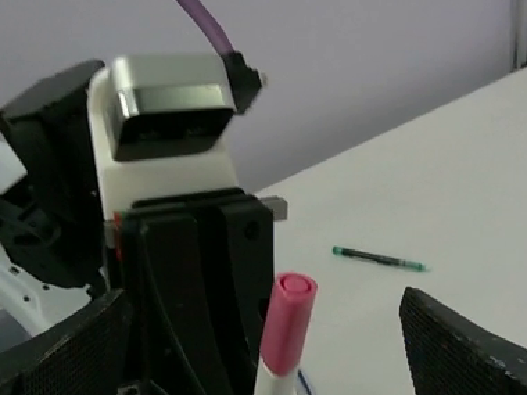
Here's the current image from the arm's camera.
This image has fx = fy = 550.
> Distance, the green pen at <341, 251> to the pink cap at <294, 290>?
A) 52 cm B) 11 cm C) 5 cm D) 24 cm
A
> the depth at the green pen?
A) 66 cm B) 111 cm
A
